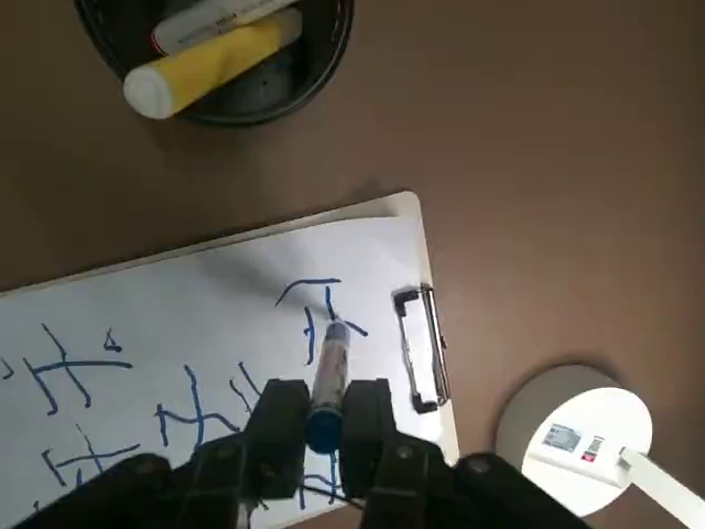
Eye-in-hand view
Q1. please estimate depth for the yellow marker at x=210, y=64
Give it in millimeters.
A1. 147 millimeters.

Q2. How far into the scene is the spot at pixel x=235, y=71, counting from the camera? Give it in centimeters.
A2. 16.5 centimeters.

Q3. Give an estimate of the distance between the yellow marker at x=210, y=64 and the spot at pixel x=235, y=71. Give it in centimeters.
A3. 2.0 centimeters.

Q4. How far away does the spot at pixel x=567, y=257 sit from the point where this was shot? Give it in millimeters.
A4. 313 millimeters.

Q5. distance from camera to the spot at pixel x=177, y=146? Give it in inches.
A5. 9.2 inches.

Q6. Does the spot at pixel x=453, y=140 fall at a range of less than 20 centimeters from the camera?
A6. No.

